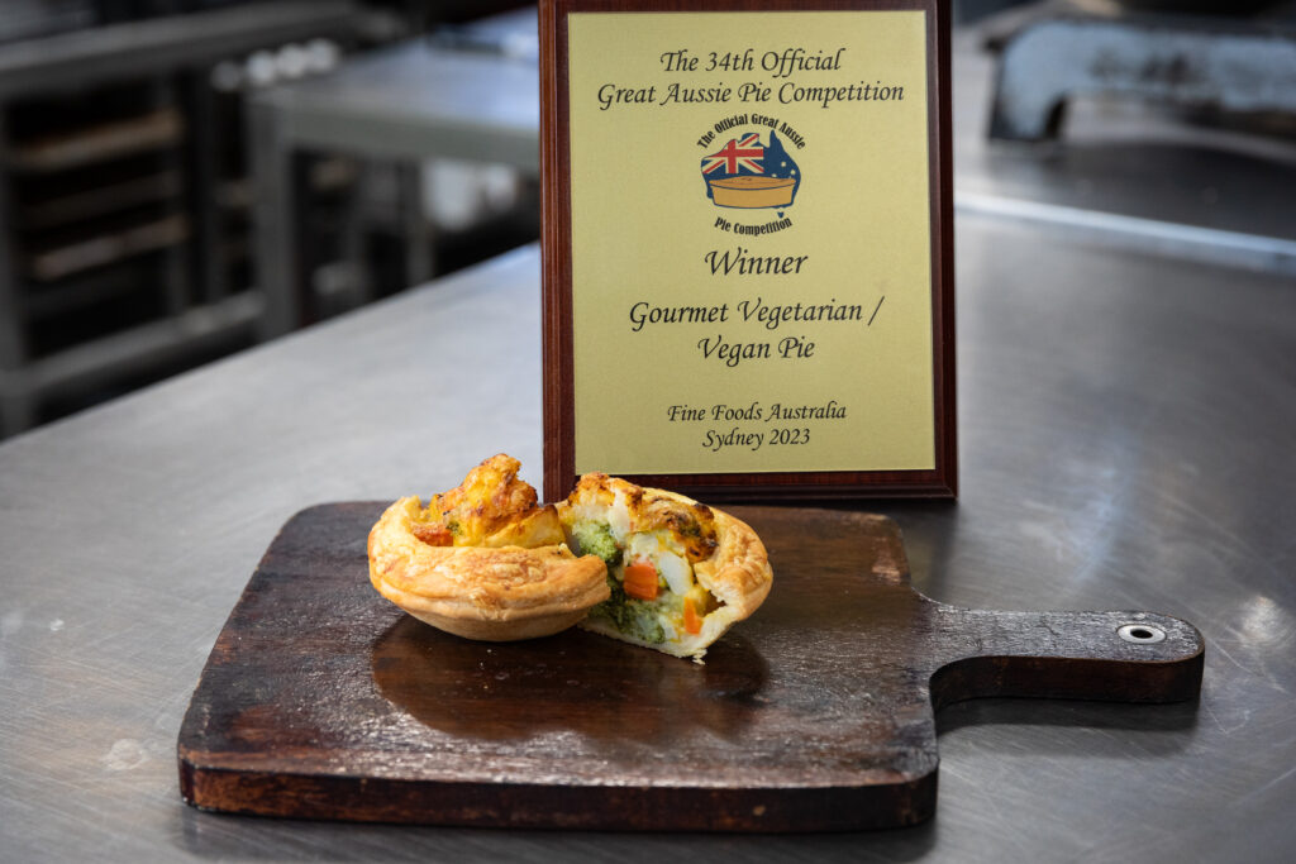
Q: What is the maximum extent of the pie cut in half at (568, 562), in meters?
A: 0.169 m
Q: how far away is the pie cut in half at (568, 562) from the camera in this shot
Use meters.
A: 0.897 m
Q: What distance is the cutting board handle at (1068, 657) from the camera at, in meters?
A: 0.898 m
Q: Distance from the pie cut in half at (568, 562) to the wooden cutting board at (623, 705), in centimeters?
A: 6.9 cm
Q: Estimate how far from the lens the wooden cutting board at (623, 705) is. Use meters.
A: 0.862 m
